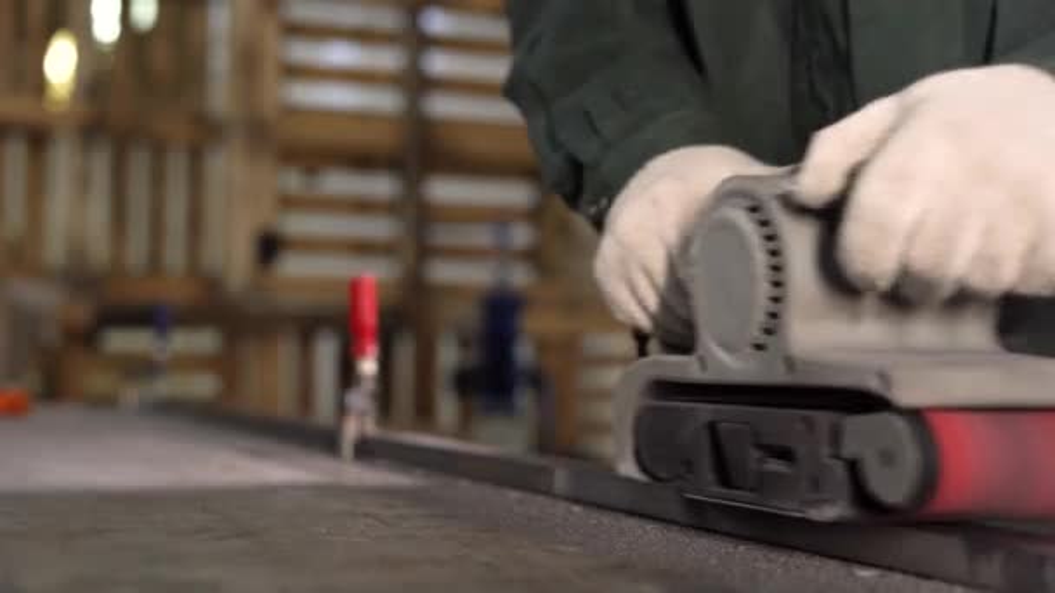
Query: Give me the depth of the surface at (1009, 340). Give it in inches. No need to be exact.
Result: 51 in
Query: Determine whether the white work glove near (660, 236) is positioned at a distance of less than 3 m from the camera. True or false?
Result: True
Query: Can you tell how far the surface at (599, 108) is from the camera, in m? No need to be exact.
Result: 1.51 m
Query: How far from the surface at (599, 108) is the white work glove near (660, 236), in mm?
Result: 165 mm
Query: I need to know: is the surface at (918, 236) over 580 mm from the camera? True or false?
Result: True
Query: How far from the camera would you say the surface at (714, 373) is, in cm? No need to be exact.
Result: 131 cm
